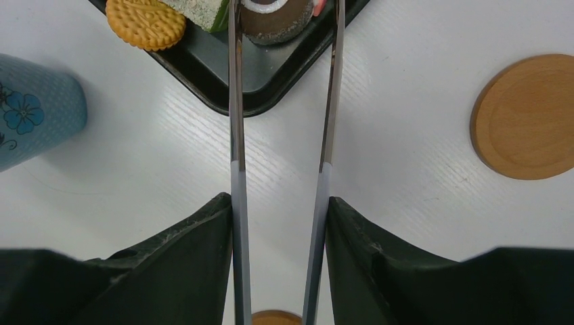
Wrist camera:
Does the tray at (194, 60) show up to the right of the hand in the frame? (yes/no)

No

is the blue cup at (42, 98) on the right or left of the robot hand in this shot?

Left

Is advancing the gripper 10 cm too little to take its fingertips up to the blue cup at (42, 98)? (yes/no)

No

